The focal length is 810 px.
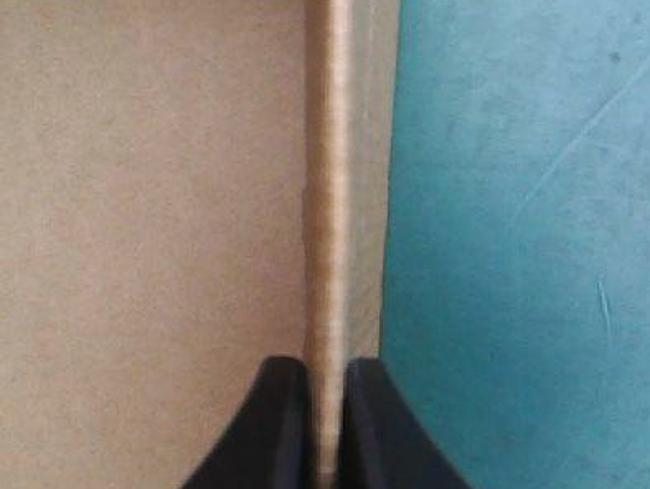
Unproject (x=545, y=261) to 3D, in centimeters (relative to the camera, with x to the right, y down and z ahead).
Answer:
(4.9, 0.4, 18.4)

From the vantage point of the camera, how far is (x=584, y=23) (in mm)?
178

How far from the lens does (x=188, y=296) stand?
0.193 m

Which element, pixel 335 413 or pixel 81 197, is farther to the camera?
pixel 81 197

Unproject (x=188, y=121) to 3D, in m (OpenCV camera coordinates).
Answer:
(-0.031, -0.028, 0.185)

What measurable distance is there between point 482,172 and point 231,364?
73mm

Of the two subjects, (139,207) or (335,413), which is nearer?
(335,413)

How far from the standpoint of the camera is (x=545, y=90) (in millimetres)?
180

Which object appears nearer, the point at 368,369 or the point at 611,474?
the point at 368,369

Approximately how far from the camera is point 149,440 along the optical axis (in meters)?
0.199

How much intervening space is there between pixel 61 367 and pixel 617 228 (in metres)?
0.135

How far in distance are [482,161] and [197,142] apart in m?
0.065

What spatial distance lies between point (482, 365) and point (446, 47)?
0.073 meters

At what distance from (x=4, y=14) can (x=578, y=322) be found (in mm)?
148

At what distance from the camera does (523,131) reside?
18.2 centimetres

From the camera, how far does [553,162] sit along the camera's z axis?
181 millimetres

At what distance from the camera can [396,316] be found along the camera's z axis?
190mm

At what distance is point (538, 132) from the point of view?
0.595 ft

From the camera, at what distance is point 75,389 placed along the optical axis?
201 mm

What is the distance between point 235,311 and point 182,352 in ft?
0.055

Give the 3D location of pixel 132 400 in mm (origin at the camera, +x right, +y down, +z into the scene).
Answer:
(-46, 38, 199)
